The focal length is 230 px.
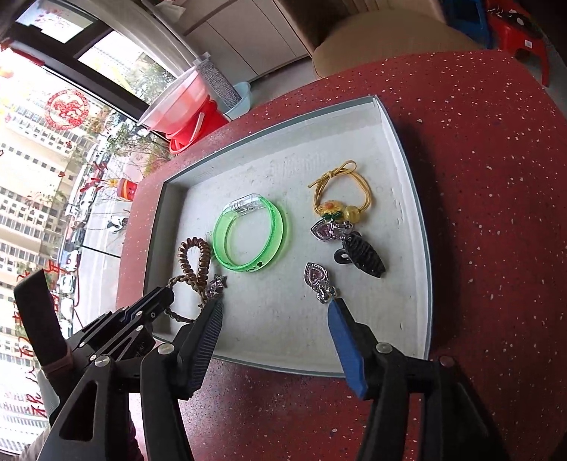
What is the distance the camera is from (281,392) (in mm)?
157

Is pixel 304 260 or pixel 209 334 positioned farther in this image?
pixel 304 260

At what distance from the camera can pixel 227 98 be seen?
47.31 inches

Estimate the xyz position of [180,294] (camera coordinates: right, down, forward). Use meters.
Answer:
(-0.123, 0.075, 0.247)

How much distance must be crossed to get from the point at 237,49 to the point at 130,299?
4.757 ft

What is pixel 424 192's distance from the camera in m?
0.155

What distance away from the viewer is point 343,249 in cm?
16.1

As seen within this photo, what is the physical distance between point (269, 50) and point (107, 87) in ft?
3.144

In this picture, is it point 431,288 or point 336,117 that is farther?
point 336,117

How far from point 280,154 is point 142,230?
0.953ft

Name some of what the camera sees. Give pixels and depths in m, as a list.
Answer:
- black clip [362,256]: 0.147 m
- tray [400,223]: 0.157 m

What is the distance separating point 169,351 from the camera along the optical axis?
2.73 inches

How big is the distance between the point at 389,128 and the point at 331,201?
0.078m

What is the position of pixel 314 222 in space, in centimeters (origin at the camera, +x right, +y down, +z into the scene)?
(2.6, -0.7, 19.1)

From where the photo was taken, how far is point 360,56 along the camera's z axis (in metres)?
0.409

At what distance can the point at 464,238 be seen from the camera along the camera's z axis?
12.9 cm

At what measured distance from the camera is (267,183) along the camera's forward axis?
9.16 inches

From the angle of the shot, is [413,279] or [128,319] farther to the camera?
[128,319]
